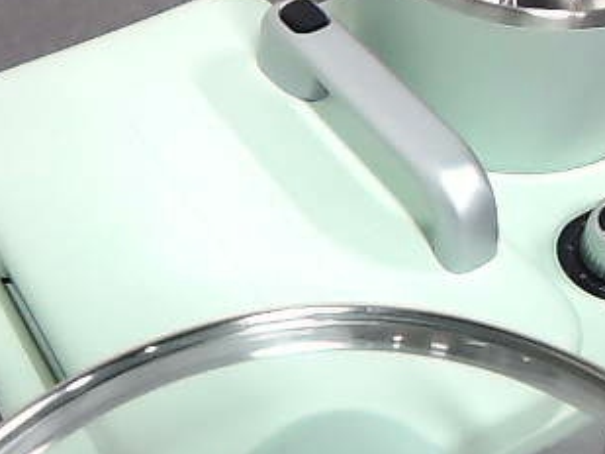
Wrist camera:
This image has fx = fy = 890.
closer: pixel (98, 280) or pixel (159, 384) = pixel (159, 384)
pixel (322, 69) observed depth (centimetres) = 35.1
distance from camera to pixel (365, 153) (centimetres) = 36.5
